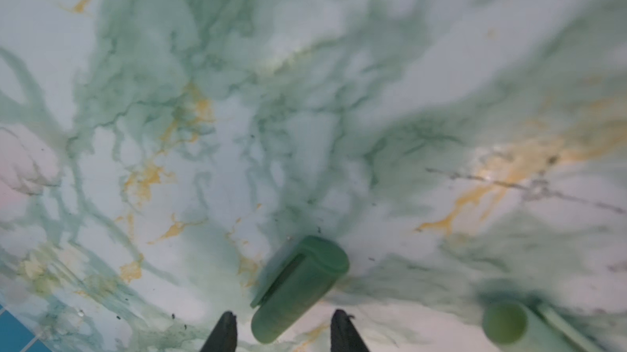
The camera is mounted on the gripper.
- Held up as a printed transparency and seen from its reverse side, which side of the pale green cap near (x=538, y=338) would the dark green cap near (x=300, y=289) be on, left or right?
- right
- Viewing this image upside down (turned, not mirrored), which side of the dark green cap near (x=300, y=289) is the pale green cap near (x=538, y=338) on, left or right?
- left
